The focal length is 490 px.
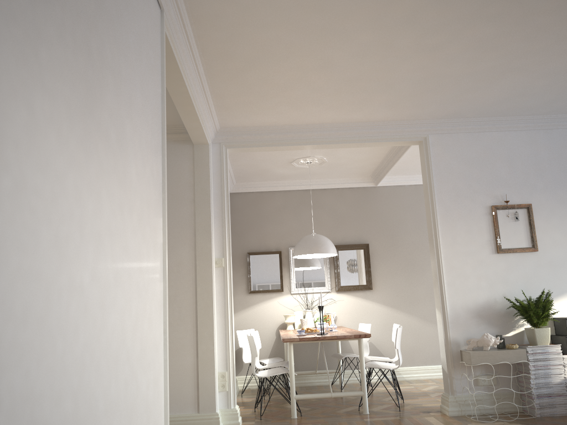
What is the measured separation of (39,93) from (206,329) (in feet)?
11.4

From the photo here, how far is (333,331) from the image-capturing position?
5341 millimetres

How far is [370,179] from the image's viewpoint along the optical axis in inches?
273

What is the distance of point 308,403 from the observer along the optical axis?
531 cm

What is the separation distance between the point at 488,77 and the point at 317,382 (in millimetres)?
4305

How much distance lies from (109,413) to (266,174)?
200 inches

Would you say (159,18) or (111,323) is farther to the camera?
(159,18)

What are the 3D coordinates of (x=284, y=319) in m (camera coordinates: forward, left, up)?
(6.65, -0.02, -1.35)

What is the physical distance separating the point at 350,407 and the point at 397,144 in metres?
2.73

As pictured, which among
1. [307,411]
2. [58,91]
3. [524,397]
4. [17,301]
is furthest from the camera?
[307,411]

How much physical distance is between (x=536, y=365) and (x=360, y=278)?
277cm

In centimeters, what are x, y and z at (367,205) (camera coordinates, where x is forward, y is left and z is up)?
(695, -120, 22)

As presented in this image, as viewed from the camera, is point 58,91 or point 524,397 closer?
point 58,91

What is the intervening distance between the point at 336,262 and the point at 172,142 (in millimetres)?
3048

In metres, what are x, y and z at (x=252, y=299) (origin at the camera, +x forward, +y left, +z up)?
(6.69, 0.42, -1.08)

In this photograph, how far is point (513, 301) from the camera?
4639mm

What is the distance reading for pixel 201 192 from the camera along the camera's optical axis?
461cm

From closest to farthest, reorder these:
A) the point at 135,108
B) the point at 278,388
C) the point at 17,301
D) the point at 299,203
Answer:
the point at 17,301 → the point at 135,108 → the point at 278,388 → the point at 299,203

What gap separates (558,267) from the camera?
4.71 metres

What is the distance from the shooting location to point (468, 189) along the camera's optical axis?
15.8ft

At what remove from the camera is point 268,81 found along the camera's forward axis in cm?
383

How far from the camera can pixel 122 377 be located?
170 cm

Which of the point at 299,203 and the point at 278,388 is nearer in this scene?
the point at 278,388
